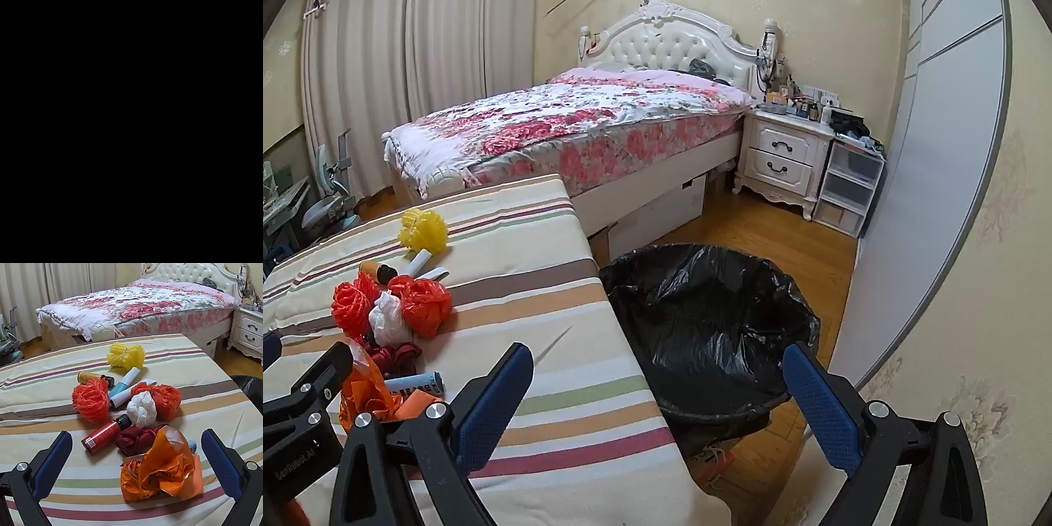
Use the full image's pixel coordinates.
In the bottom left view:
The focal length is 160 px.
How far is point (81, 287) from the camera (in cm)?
235.3
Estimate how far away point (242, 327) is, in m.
1.382
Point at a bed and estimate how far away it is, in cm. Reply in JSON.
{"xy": [134, 310], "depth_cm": 72.4}
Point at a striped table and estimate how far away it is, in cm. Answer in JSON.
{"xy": [11, 422], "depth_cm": 22.7}
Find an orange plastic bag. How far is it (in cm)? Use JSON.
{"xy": [160, 473], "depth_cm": 12.8}
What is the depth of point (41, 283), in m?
1.831
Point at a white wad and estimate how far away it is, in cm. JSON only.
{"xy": [142, 410], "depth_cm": 19.1}
